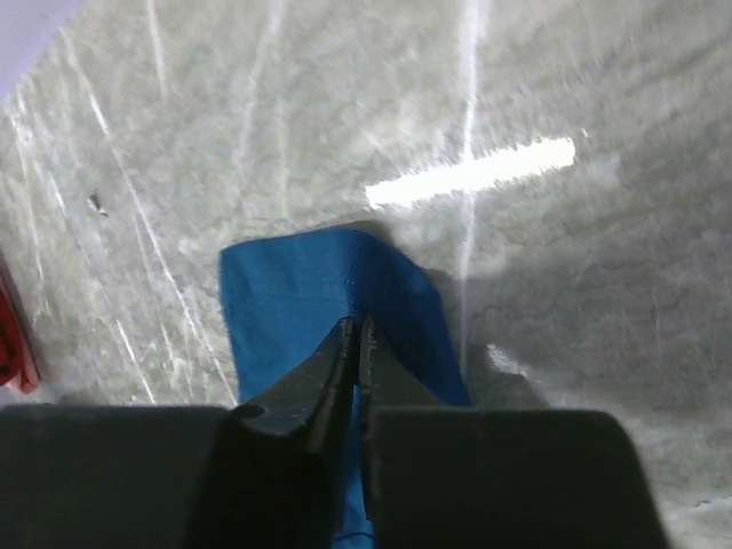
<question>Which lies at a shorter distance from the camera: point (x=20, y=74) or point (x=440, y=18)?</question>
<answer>point (x=440, y=18)</answer>
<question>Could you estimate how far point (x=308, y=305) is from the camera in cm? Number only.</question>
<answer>18.3</answer>
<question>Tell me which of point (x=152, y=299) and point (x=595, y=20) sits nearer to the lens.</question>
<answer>point (x=595, y=20)</answer>
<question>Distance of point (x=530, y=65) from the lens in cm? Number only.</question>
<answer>11.0</answer>
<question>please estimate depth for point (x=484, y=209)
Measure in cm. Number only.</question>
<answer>12.9</answer>
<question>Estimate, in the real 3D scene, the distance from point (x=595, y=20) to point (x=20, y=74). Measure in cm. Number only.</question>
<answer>33.5</answer>
